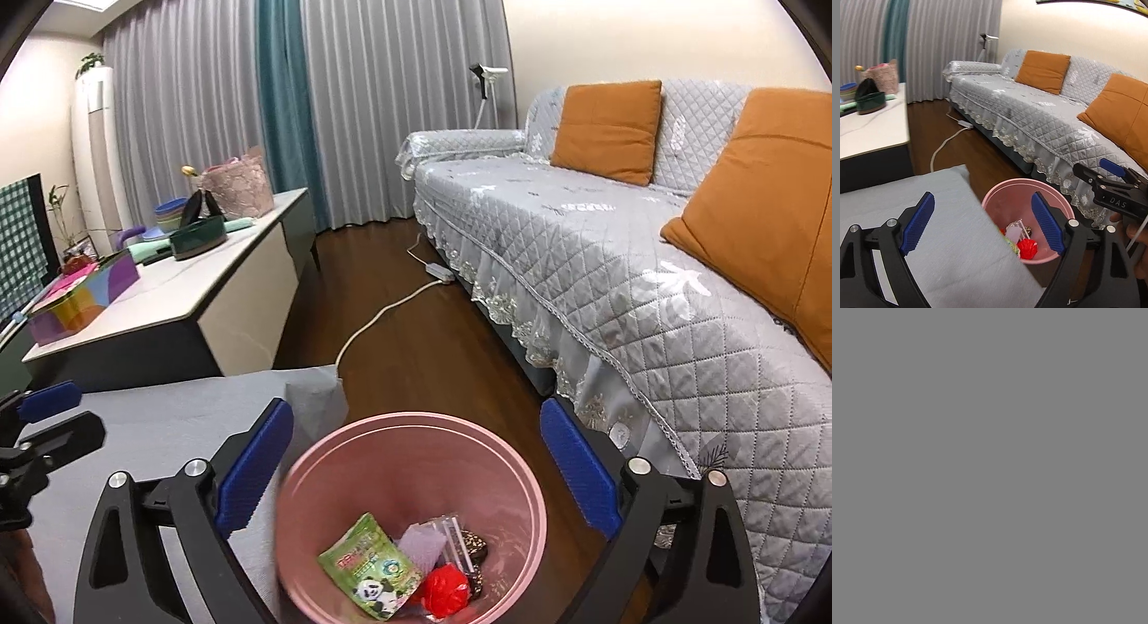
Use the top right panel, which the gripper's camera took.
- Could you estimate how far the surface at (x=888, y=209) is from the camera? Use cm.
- 23.0 centimeters
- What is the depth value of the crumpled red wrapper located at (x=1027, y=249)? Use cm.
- 40.0 centimeters
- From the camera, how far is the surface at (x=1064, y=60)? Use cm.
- 96.6 centimeters
